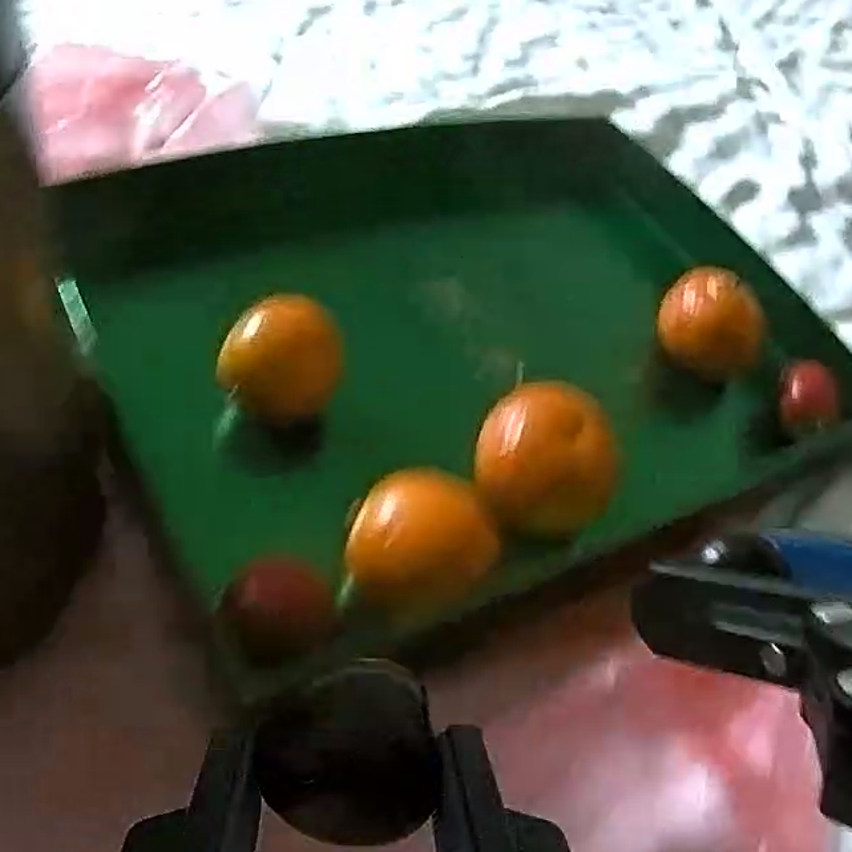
Question: How wide is the orange seen at <544, 456> from the gripper's point of view?
Answer: 46 mm.

Question: Determine the distance from the orange seen at <544, 456> to the green tray seen at <469, 258>.
Answer: 141 mm.

Question: What's the depth of the green tray in this frame?
Answer: 338 mm.

